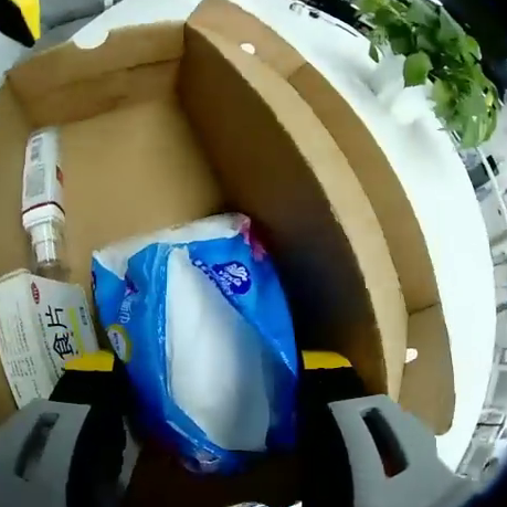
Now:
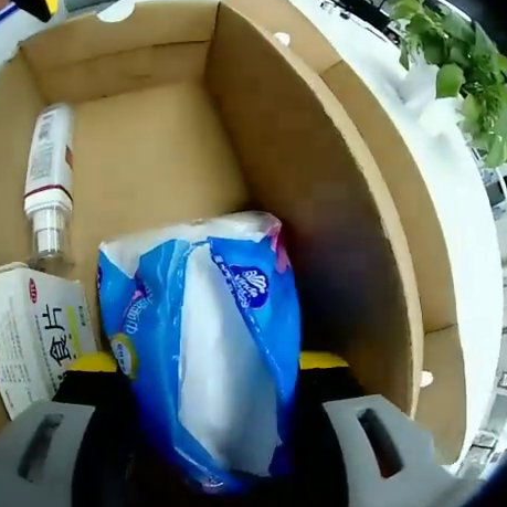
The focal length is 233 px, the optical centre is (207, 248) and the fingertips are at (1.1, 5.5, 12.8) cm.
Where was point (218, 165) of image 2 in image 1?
[194, 172]
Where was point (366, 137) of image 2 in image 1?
[336, 136]
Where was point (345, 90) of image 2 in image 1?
[313, 91]
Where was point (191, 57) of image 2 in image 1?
[163, 76]
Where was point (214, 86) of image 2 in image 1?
[186, 102]
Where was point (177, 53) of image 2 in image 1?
[150, 73]
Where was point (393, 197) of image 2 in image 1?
[365, 190]
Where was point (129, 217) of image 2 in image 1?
[118, 225]
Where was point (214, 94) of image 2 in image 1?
[187, 109]
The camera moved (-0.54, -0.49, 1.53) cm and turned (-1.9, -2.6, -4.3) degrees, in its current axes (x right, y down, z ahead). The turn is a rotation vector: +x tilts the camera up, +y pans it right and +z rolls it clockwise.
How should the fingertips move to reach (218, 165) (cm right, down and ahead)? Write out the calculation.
Match in image 1: (194, 172)
Lens distortion: small
With the camera's turn undone = (194, 172) rotated by (1.9, 2.6, 4.3) degrees = (211, 163)
Disparity in x = 211 - 218 = -7 px, too small to triangulate
Depth by eye: about 15.4 cm
Right of the camera: about 0.7 cm
Down from the camera: about -5.8 cm
From the fingertips = (right, down, depth) - fingertips = (0.7, -5.8, 15.4) - (1.1, 5.5, 12.8) = (-0.4, -11.3, 2.6) cm
If I closed now, would that point be between the fingertips? no
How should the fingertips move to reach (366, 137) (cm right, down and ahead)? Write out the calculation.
Match in image 1: (336, 136)
Lens distortion: too large to triangulate
Depth by eye: about 16.5 cm
Right of the camera: about 15.1 cm
Down from the camera: about -10.6 cm
From the fingertips = (right, down, depth) - fingertips = (15.1, -10.6, 16.5) - (1.1, 5.5, 12.8) = (14.0, -16.1, 3.7) cm
If I closed now, would that point be between the fingertips? no
